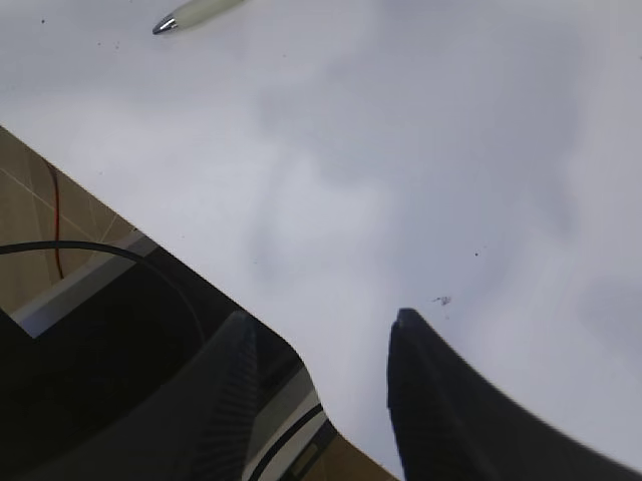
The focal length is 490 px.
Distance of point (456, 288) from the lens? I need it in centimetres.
Close to 26.2 cm.
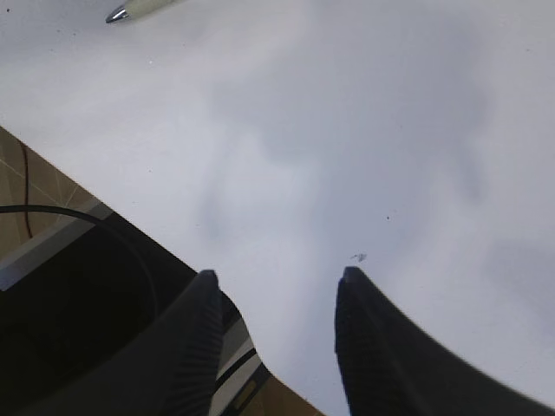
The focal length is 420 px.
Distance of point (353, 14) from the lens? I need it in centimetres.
Close to 25.6 cm.
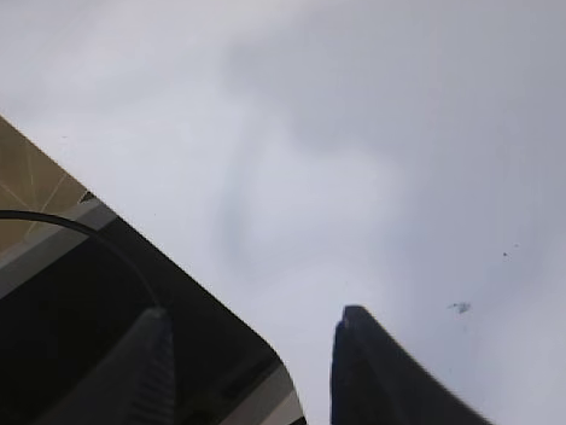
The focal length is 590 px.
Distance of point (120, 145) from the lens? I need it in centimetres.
Close to 29.9 cm.
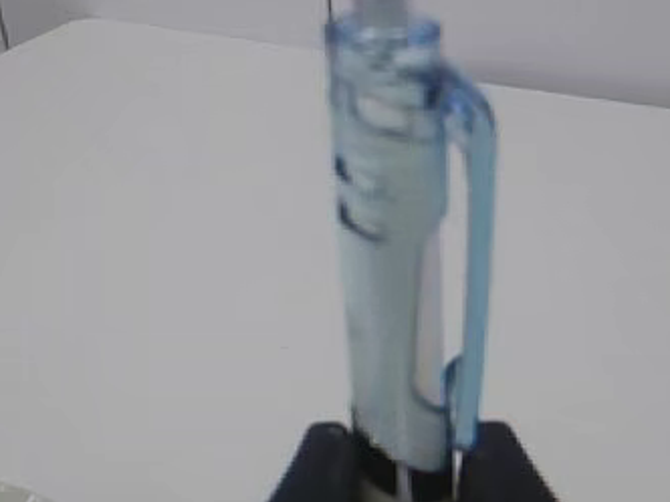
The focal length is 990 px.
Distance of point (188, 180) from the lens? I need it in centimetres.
Close to 73.8 cm.
